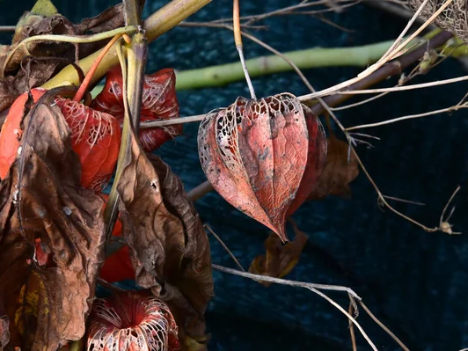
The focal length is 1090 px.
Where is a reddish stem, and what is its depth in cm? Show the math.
Pixel: (93, 69)
Edge pixels: (75, 101), (117, 34)
Span in the image = sqrt((117 - 75)^2 + (101 - 34)^2) = 79 px
Real span: about 2.8 cm
Depth = focal length * real span / span in the image = 1090 * 2.8 / 79 = 38.6 cm
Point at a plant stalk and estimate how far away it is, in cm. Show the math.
Pixel: (128, 125)
Edge pixels: (107, 255), (141, 32)
Span in the image = sqrt((141 - 107)^2 + (255 - 32)^2) = 226 px
Real span: about 7.8 cm
Depth = focal length * real span / span in the image = 1090 * 7.8 / 226 = 37.6 cm
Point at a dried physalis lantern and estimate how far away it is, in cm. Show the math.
Pixel: (258, 155)
Edge pixels: (251, 100), (282, 239)
Span in the image = sqrt((282 - 251)^2 + (239 - 100)^2) = 142 px
Real span: about 5.0 cm
Depth = focal length * real span / span in the image = 1090 * 5.0 / 142 = 38.4 cm
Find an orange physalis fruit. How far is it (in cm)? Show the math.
Pixel: (13, 131)
Edge pixels: (0, 178), (32, 89)
Span in the image = sqrt((32 - 0)^2 + (178 - 89)^2) = 95 px
Real span: about 3.2 cm
Depth = focal length * real span / span in the image = 1090 * 3.2 / 95 = 36.7 cm
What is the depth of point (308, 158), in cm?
38.7
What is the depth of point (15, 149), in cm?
36.9
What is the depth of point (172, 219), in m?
0.374
